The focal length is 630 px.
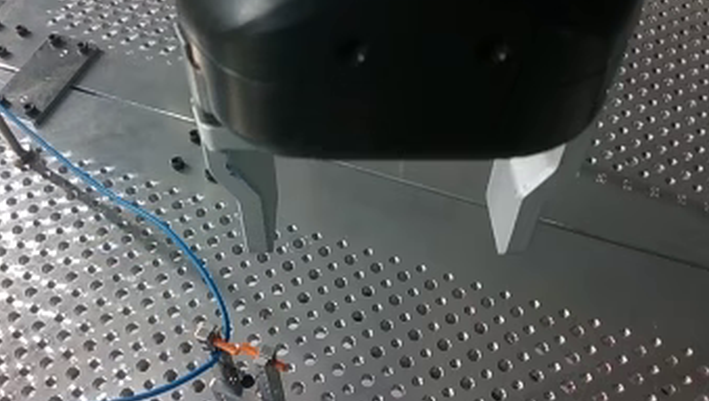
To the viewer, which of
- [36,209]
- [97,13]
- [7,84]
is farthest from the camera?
[97,13]

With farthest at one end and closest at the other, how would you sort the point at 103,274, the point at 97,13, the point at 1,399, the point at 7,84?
the point at 97,13 → the point at 7,84 → the point at 103,274 → the point at 1,399

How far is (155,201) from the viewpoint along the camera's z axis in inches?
19.11

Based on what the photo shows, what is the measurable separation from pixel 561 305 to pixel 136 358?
287mm

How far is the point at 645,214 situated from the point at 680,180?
0.05 meters

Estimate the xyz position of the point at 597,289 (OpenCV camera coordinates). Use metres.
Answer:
(0.168, 0.062, 0.448)

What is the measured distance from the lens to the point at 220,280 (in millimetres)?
447

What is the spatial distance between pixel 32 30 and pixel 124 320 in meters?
0.33

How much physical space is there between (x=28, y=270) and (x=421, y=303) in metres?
0.28

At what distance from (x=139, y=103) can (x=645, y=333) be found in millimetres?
431

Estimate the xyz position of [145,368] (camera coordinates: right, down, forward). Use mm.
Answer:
(-138, 111, 418)

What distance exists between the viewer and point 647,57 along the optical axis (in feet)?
1.90

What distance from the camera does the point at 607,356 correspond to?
1.380ft

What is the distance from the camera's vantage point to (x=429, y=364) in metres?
0.41

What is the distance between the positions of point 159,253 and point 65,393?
110mm

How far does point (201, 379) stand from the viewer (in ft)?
1.33

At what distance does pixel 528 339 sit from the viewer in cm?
42.6

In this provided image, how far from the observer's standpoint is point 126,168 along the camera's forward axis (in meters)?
0.50

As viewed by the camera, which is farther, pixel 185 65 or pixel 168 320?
pixel 185 65

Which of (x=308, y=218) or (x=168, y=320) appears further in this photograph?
(x=308, y=218)

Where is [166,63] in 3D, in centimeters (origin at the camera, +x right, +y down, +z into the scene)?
(-17.0, -12.4, 57.1)

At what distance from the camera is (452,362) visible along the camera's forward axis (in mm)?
416

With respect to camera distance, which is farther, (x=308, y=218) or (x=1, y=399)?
(x=308, y=218)
